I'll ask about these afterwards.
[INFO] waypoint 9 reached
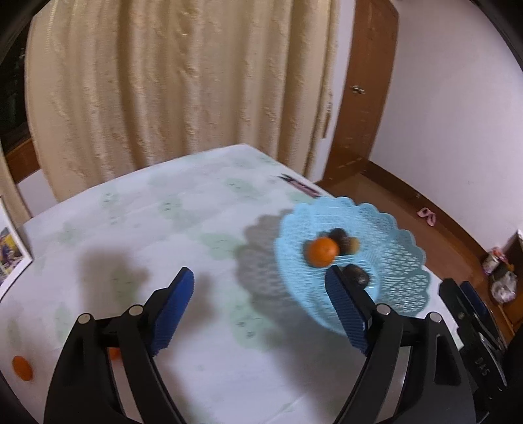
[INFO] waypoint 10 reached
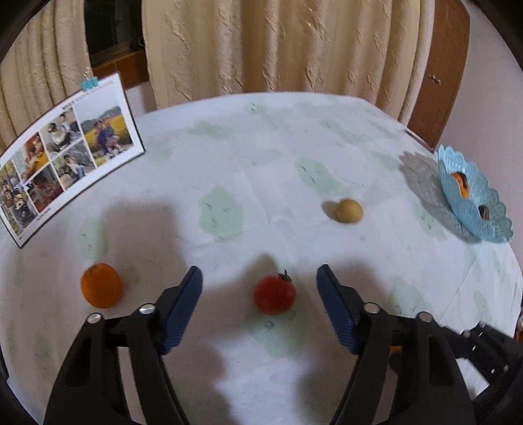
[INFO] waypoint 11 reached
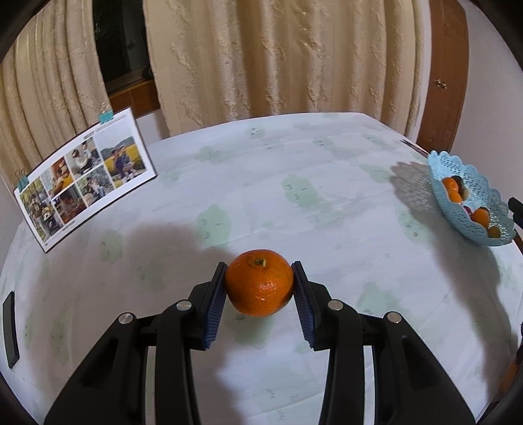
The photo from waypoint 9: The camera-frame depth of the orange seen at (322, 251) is 23.8 centimeters.
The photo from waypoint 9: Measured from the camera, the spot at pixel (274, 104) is 71.5 centimeters away.
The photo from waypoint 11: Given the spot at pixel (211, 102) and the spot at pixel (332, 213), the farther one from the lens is the spot at pixel (211, 102).
